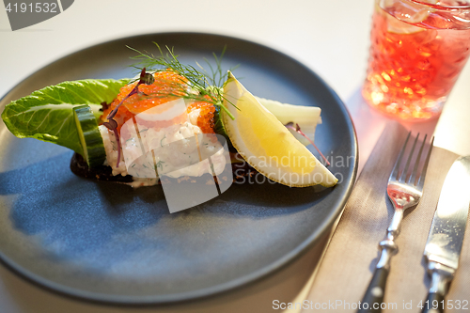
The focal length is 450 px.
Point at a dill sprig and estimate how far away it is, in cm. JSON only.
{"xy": [189, 75], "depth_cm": 26.5}
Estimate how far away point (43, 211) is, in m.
0.234
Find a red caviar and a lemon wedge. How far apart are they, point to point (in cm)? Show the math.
Red caviar: at (158, 97), depth ≈ 24.9 cm
Lemon wedge: at (269, 141), depth ≈ 25.2 cm
Offset in the image plane ≈ 6.6 cm
Depth offset = 25.2 - 24.9 = 0.3 cm
Straight-line distance = sqrt(offset in the image plane^2 + depth offset^2) = sqrt(6.6^2 + 0.3^2) = 6.6 cm
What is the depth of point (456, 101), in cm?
33.1
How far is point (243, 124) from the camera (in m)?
0.254
